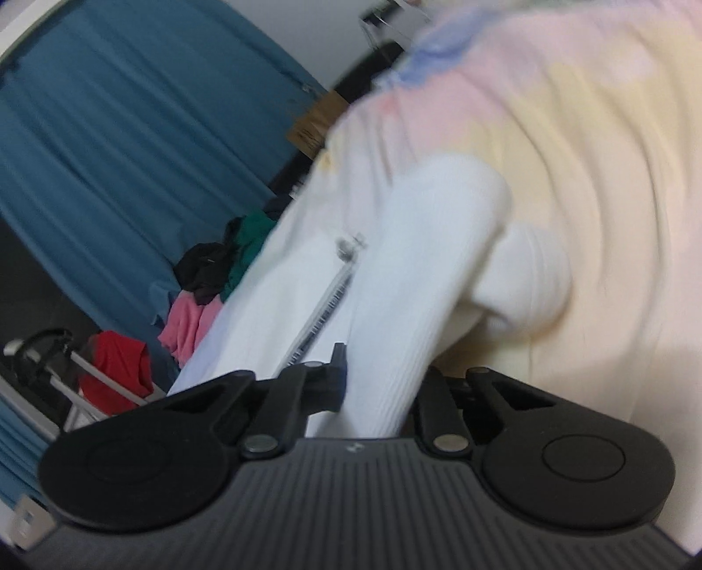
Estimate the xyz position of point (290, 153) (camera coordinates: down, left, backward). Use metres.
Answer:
(-0.597, 0.326, -1.476)

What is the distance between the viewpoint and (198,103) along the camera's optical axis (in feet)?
4.052

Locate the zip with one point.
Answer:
(327, 307)

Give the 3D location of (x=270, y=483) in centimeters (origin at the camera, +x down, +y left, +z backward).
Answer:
(3.6, 1.5, -4.7)

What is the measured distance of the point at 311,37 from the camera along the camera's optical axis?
1288 millimetres

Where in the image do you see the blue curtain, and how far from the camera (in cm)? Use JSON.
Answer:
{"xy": [132, 132], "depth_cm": 111.4}

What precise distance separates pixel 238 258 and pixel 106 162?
2.925 ft

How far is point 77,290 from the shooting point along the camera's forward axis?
1.038m

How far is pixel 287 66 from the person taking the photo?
1424mm

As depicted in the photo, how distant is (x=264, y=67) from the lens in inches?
54.57

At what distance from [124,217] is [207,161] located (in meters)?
0.461

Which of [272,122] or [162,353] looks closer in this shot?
[162,353]

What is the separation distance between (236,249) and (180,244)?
0.481m

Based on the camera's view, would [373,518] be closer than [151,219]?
Yes

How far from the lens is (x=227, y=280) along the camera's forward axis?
3.257 feet

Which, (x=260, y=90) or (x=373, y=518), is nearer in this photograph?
(x=373, y=518)

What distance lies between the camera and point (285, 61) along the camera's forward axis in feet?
4.625

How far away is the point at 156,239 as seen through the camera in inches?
48.70

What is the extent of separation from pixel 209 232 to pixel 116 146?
633 mm
